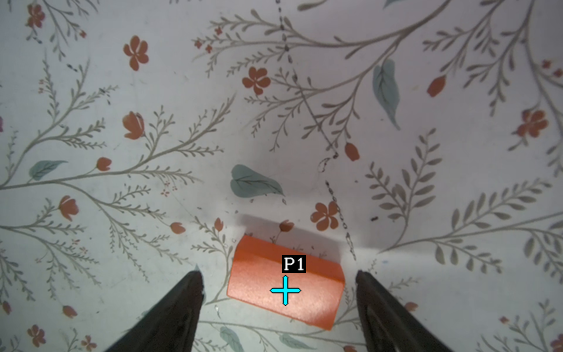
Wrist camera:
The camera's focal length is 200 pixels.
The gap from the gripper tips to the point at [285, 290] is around 1.5 cm.
